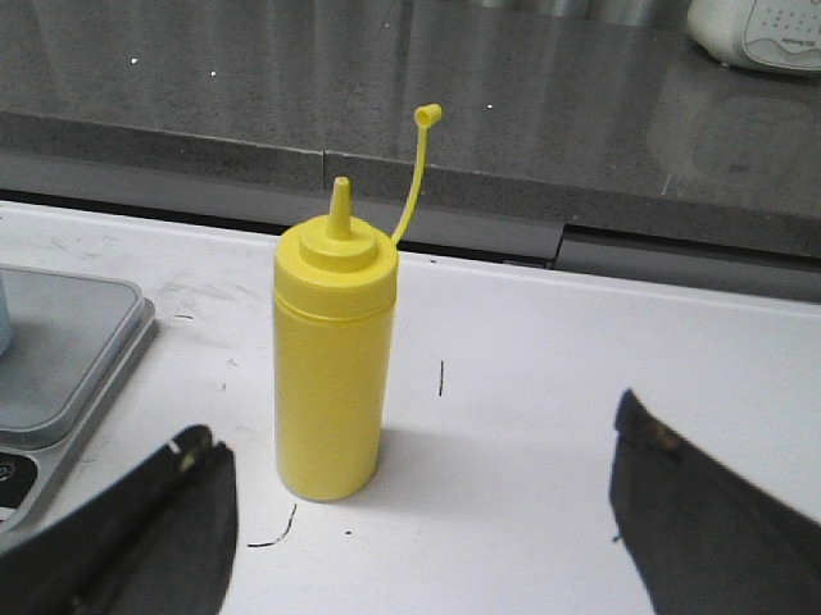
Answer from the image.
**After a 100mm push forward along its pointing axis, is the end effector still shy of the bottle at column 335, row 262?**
yes

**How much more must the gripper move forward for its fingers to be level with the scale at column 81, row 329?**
Only counting the approach direction, the scale at column 81, row 329 is forward of the fingertip plane by 292mm.

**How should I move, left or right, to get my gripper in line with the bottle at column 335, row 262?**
Relative to the gripper, the bottle at column 335, row 262 is on the left.

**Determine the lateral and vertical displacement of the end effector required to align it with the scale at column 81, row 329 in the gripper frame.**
To line the gripper up with the scale at column 81, row 329 in its own frame, it should move 223mm left and 102mm down.

